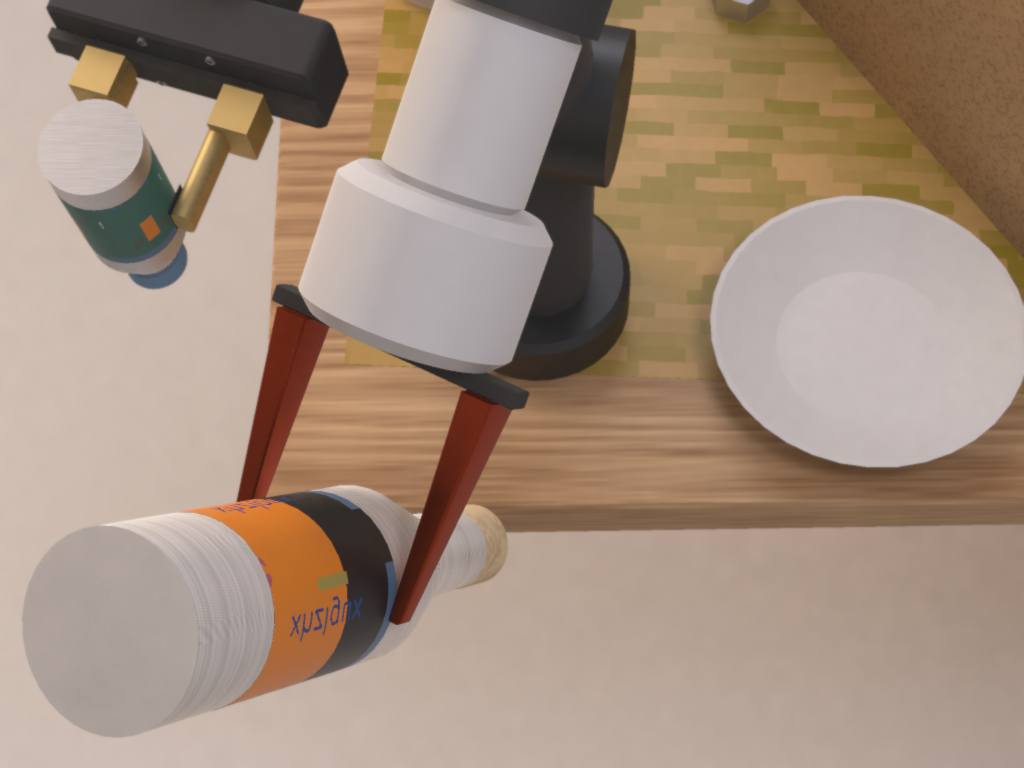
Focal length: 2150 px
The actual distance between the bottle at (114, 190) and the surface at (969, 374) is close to 470 mm.
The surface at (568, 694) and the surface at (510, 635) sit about 80 mm from each other.
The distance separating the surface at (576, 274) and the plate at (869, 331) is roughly 167 mm.
